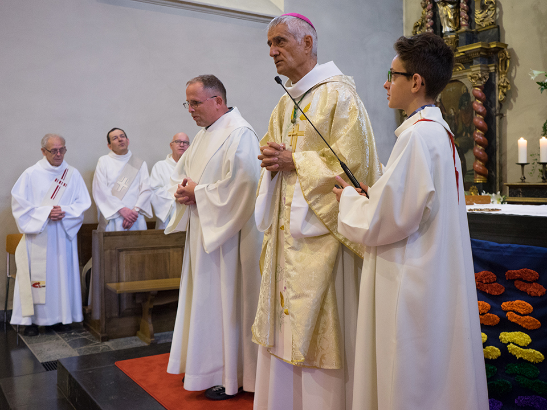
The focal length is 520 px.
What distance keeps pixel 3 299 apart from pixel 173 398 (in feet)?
13.7

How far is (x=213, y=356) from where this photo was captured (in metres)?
2.93

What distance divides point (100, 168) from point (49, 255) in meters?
1.25

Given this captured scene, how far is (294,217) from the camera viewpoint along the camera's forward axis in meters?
2.20

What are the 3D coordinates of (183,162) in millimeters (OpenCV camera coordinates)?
(-619, -293, 3599)

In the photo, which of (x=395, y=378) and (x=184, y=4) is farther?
(x=184, y=4)

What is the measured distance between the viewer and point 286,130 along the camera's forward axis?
8.17ft

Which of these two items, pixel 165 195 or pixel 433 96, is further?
pixel 165 195

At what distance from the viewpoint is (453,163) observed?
5.99 feet

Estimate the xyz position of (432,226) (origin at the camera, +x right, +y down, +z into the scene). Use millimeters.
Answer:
(540, 73, 1756)

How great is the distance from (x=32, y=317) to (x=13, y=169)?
1904 millimetres

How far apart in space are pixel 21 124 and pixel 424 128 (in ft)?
19.2

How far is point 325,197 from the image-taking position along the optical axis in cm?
218

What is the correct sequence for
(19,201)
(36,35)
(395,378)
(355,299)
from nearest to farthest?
(395,378) → (355,299) → (19,201) → (36,35)

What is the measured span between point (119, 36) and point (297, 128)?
5.45 m

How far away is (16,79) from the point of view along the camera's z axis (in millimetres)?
6345

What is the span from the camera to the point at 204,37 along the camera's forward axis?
300 inches

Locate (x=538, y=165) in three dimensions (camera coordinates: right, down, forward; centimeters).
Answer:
(351, -52, 682)

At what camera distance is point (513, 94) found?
722cm

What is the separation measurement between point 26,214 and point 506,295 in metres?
4.78

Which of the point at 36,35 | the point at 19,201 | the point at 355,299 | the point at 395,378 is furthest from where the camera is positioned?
the point at 36,35

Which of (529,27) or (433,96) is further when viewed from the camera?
(529,27)

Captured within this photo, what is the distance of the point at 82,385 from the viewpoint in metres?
3.18
